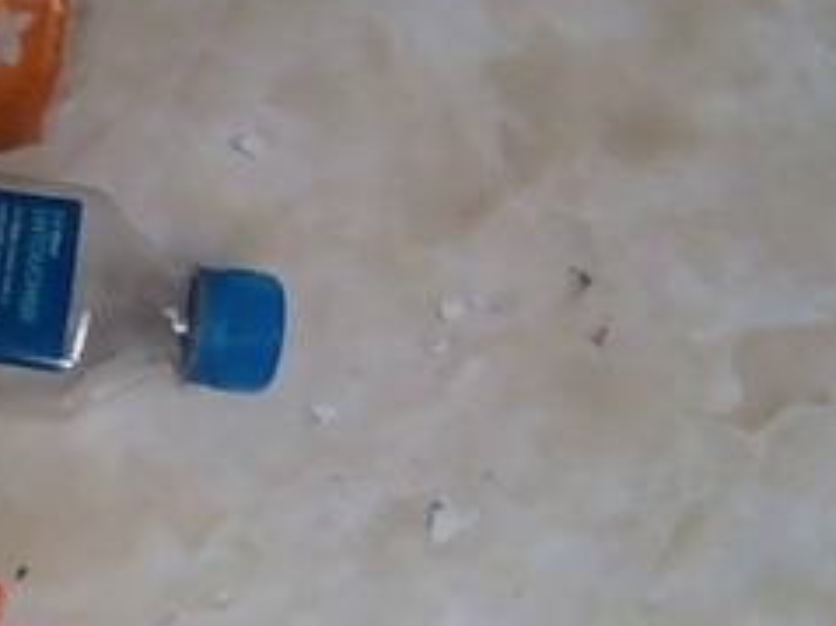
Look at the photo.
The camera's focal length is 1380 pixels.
Which side of the frame should the arm head for if it wants to touch the loose blue cap located at 232,326: right or left?
[A] left
[B] right
A
Suppose a toy car drives from the loose blue cap located at 232,326 straight to the photo's right side. Does it have to cross the middle of the photo?
[A] yes
[B] no
A
